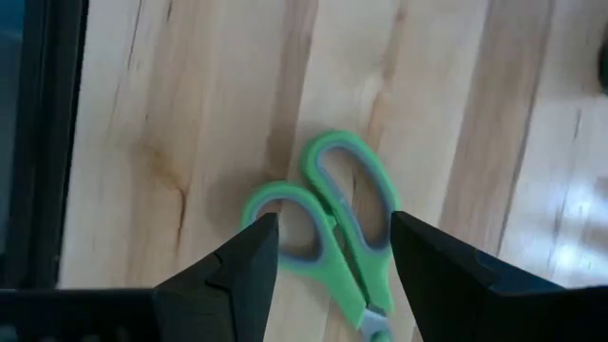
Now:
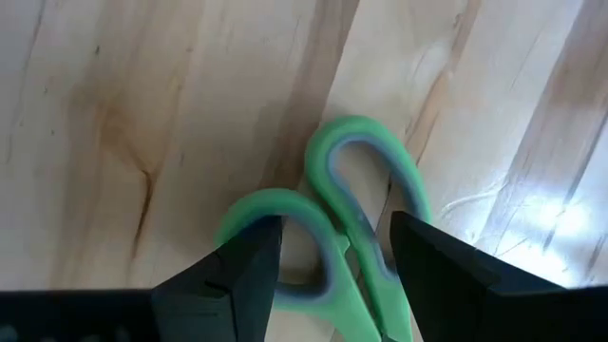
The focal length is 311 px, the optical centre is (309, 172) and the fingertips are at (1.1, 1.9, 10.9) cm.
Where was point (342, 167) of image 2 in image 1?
[326, 165]
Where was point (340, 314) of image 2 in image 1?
[330, 276]
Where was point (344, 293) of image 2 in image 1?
[333, 260]
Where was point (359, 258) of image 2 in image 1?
[344, 234]
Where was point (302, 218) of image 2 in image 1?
[300, 201]
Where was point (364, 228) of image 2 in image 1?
[345, 209]
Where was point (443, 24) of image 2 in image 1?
[372, 62]
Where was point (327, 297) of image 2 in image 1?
[320, 263]
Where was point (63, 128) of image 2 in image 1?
[128, 168]
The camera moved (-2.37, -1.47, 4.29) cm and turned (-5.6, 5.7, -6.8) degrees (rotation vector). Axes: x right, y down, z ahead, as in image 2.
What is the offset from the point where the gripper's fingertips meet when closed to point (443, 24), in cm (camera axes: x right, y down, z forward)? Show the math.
Same point in image 1: (372, 62)
Lens distortion: small
Without the rotation = (372, 62) rotated by (5.6, -5.7, 6.8) degrees = (357, 36)
Shift in x = 357 − 443 = -86 px
Pixels from centre = 357 − 309 = 48 px
Depth = (focal length × move right − pixels from centre × move ahead) / shift = (311 × (-2.37) − 48 × 4.29) / (-86) = (-737.07 − 205.92) / (-86) = -942.99 / (-86) = 11.0 cm
Right of the camera = (x − centre x) × depth / focal length = (443 − 309) × 11.0 / 311 = 4.7 cm
Down from the camera = (y − centre y) × depth / focal length = (24 − 172) × 11.0 / 311 = -5.2 cm
From the fingertips = (right, down, depth) − fingertips = (4.7, -5.2, 11.0) − (1.1, 1.9, 10.9) = (3.6, -7.1, 0.1) cm
Between the fingers? no
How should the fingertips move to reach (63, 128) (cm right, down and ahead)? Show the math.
Same point in image 1: (128, 168)
Lens distortion: small
Without the rotation = (128, 168) rotated by (5.6, -5.7, 6.8) degrees = (86, 111)
Shift in x = 86 − 63 = 23 px
Pixels from centre = 86 − 309 = -223 px
Depth = (focal length × move right − pixels from centre × move ahead) / shift = (311 × (-2.37) − (-223) × 4.29) / 23 = (-737.07 − (-956.67)) / 23 = 219.6 / 23 = 9.5 cm
Right of the camera = (x − centre x) × depth / focal length = (63 − 309) × 9.5 / 311 = -7.5 cm
Down from the camera = (y − centre y) × depth / focal length = (128 − 172) × 9.5 / 311 = -1.3 cm
From the fingertips = (right, down, depth) − fingertips = (-7.5, -1.3, 9.5) − (1.1, 1.9, 10.9) = (-8.6, -3.2, -1.4) cm
Between the fingers? no
